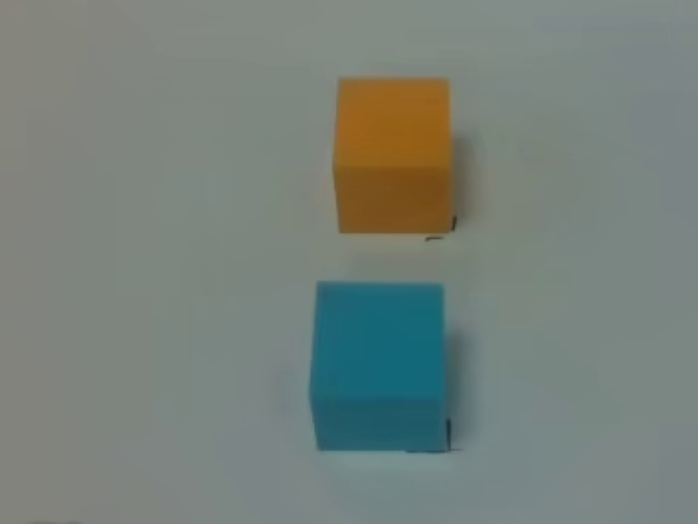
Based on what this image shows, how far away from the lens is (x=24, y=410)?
0.41 metres

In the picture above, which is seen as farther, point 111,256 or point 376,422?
point 111,256

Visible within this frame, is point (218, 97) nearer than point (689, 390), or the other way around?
point (689, 390)

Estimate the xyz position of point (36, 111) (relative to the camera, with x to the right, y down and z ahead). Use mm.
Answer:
(-123, -59, 486)

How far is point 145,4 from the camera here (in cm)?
51.8

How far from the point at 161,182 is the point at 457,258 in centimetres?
11.8

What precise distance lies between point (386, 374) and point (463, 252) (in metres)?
0.09

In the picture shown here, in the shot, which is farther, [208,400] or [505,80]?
[505,80]

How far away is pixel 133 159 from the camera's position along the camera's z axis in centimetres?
47.0

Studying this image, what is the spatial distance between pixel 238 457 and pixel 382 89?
139 millimetres

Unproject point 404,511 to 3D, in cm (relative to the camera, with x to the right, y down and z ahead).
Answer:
(1.8, 7.9, 38.3)

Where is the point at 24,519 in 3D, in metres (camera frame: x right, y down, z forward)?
(-0.102, 0.081, 0.389)

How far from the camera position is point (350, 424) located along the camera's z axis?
1.244 feet

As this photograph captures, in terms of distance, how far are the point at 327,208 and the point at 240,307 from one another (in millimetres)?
53

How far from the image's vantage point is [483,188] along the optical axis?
0.46 meters

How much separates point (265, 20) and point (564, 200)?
15.3 centimetres

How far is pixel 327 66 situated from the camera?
0.49m

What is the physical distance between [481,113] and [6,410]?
210 millimetres

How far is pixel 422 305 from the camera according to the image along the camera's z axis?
0.38m

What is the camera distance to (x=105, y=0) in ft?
1.71

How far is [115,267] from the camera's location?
44.2cm
